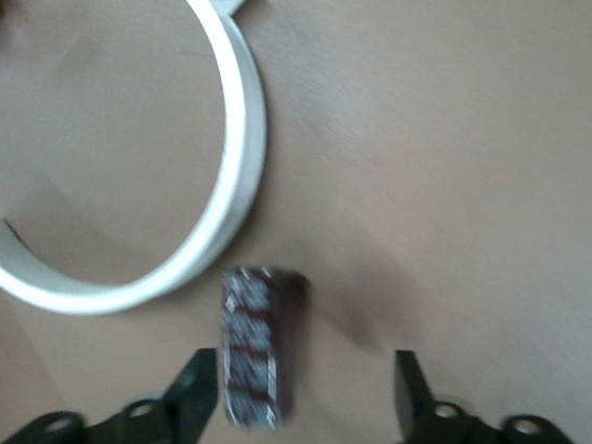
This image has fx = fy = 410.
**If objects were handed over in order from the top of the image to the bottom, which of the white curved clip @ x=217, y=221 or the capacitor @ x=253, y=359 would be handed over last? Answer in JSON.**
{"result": "the capacitor"}

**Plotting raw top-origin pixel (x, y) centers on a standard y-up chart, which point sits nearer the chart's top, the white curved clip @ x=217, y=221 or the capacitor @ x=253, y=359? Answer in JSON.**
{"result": "the capacitor"}

